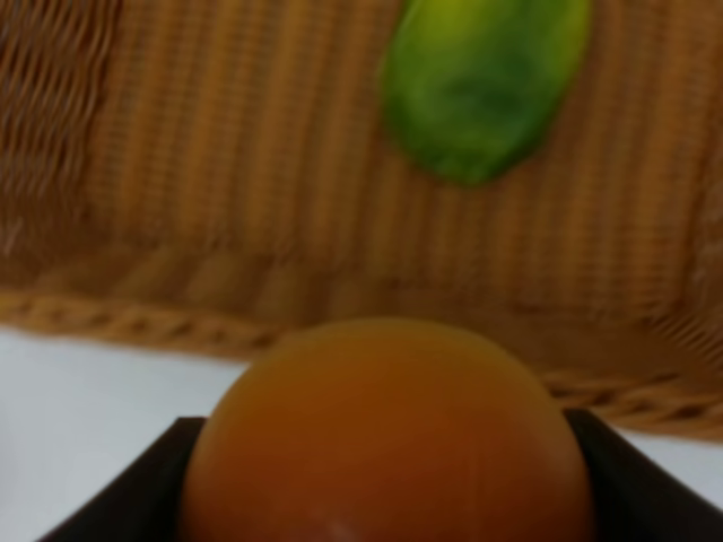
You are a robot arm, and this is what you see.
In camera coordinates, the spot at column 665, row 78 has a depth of 282 mm.
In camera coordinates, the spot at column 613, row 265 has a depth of 268 mm.
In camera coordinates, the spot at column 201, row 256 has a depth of 256 mm.
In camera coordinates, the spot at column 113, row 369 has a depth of 275 mm.
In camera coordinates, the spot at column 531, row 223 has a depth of 269 mm.
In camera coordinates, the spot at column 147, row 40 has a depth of 272 mm.
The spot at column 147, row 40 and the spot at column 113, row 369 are 132 mm apart.
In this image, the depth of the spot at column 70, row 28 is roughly 253 mm.
